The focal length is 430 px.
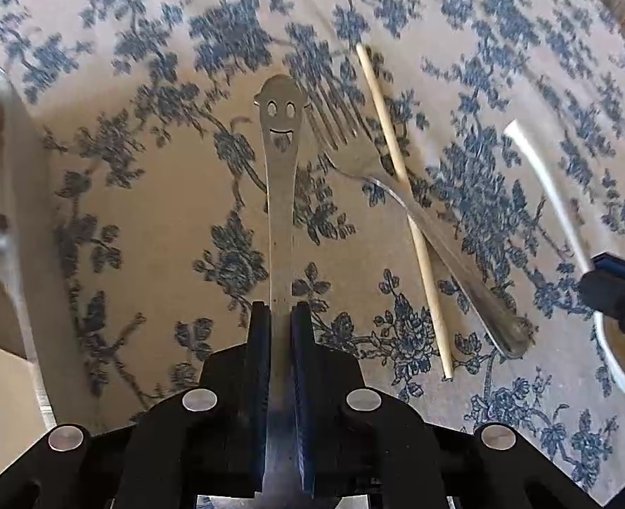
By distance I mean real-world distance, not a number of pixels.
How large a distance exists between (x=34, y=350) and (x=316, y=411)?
3.65 inches

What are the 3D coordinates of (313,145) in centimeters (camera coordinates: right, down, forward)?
(0.1, -5.6, 21.8)

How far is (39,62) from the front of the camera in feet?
0.673

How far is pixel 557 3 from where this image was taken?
322mm

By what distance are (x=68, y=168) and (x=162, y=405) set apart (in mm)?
161

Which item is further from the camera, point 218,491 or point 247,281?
point 247,281

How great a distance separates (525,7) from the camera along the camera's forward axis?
304mm

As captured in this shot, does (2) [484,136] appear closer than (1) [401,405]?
No

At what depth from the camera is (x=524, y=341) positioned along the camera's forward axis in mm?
205

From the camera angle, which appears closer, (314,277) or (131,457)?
(131,457)

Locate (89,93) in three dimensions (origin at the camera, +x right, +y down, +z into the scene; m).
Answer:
(-0.123, -0.087, 0.205)

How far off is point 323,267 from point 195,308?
6.1cm

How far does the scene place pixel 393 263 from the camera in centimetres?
20.6

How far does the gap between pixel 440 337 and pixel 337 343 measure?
0.049 m

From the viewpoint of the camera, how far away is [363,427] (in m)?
0.078

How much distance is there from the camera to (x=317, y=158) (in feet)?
0.709

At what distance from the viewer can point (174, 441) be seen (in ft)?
0.232

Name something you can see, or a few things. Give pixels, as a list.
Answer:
- metal spoon [280, 179]
